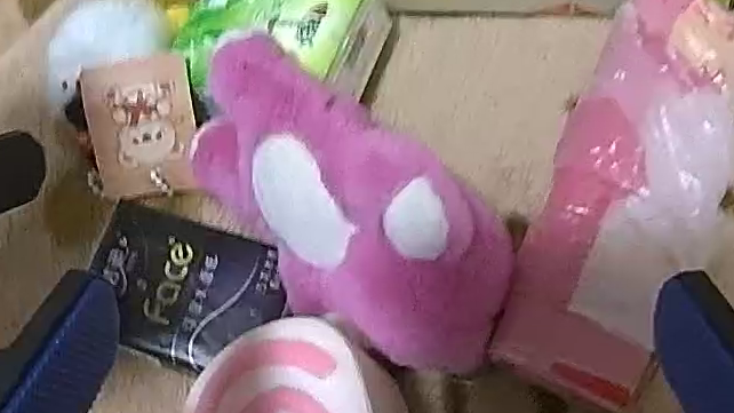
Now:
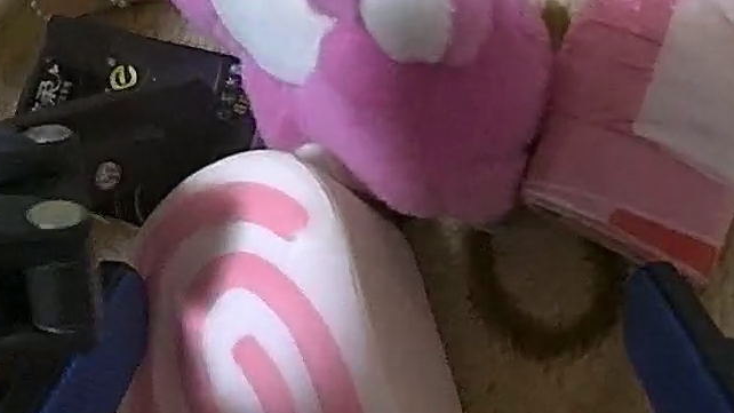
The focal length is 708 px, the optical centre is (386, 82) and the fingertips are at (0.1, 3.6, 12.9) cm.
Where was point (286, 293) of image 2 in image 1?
out of view
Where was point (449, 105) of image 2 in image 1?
[439, 290]
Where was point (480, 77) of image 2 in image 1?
[462, 270]
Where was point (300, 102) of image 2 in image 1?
[327, 283]
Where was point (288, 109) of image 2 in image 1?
[317, 287]
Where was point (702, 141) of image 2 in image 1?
[620, 315]
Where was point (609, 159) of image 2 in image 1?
[552, 328]
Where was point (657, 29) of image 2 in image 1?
[589, 237]
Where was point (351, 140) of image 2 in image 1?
[366, 311]
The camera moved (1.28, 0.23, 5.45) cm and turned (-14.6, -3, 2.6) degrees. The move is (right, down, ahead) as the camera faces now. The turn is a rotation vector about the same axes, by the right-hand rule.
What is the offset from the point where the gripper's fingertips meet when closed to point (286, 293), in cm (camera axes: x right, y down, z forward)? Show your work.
Match in image 1: out of view, so can't triangulate
Depth by eye ≈ 10.6 cm
Right of the camera ≈ -1.6 cm
Down from the camera ≈ 3.3 cm
From the fingertips = (right, down, depth) - fingertips = (-1.6, 3.3, 10.6) - (0.1, 3.6, 12.9) = (-1.7, -0.3, -2.3) cm
Would closing now pinch that exact spot? yes
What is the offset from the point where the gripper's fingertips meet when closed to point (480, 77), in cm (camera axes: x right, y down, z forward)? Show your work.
Match in image 1: (462, 270)
Lens distortion: too large to triangulate
Depth by eye ≈ 11.5 cm
Right of the camera = (x - centre x) × depth / focal length = (480 - 386) × 11.5 / 708 = 1.5 cm
Down from the camera = (y - centre y) × depth / focal length = (77 - 82) × 11.5 / 708 = -0.1 cm
From the fingertips = (right, down, depth) - fingertips = (1.5, -0.1, 11.5) - (0.1, 3.6, 12.9) = (1.4, -3.7, -1.4) cm
Would closing now pinch that exact spot? no
